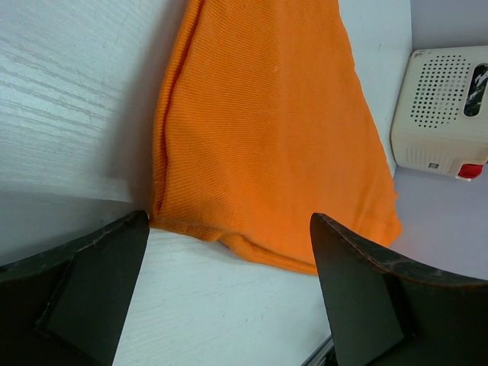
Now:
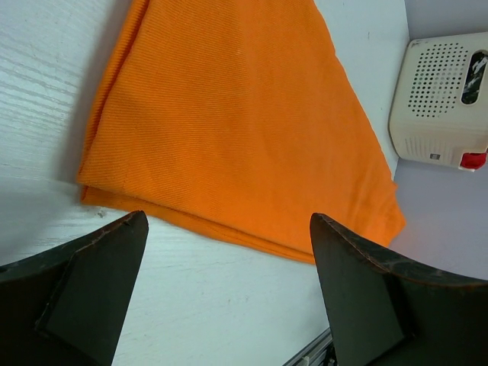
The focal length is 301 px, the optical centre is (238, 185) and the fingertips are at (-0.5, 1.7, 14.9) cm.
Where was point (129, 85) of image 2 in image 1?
[182, 107]
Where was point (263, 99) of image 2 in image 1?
[290, 116]
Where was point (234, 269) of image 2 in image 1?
[253, 288]
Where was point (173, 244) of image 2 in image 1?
[200, 269]
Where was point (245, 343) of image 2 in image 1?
[258, 360]
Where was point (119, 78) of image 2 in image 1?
[173, 100]
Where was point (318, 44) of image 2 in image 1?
[340, 58]
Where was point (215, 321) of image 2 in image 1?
[233, 342]
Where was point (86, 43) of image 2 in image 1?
[130, 66]
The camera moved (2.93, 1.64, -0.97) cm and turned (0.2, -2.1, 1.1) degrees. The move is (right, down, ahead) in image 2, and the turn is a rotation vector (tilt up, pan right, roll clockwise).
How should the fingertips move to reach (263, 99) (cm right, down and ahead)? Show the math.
In image 1: (290, 116)
Lens distortion: small
Corrected for the turn = (290, 116) rotated by (-0.2, 2.1, -1.1) degrees = (300, 116)
Parallax in x = 300 - 263 = 37 px
Pixels from centre = 300 - 238 = 62 px
Depth = (focal length * move right - pixels from centre * move ahead) / parallax = (301 * 2.93 - 62 * (-0.97)) / 37 = (881.93 - (-60.14)) / 37 = 942.07 / 37 = 25.5 cm
Right of the camera = (x - centre x) * depth / focal length = (263 - 238) * 25.5 / 301 = 2.1 cm
Down from the camera = (y - centre y) * depth / focal length = (99 - 185) * 25.5 / 301 = -7.3 cm
Offset = (right, down, depth) - fingertips = (2.1, -7.3, 25.5) - (-0.5, 1.7, 14.9) = (2.6, -9.0, 10.6) cm
Between the fingers? no
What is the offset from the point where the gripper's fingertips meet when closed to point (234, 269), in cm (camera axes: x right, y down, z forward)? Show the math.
In image 1: (253, 288)
Lens distortion: small
Corrected for the turn = (253, 288) rotated by (-0.2, 2.1, -1.1) degrees = (266, 289)
Parallax in x = 266 - 234 = 32 px
Pixels from centre = 266 - 238 = 28 px
Depth = (focal length * move right - pixels from centre * move ahead) / parallax = (301 * 2.93 - 28 * (-0.97)) / 32 = (881.93 - (-27.16)) / 32 = 909.09 / 32 = 28.4 cm
Right of the camera = (x - centre x) * depth / focal length = (234 - 238) * 28.4 / 301 = -0.4 cm
Down from the camera = (y - centre y) * depth / focal length = (269 - 185) * 28.4 / 301 = 7.9 cm
Offset = (right, down, depth) - fingertips = (-0.4, 7.9, 28.4) - (-0.5, 1.7, 14.9) = (0.1, 6.2, 13.5) cm
Between the fingers? no
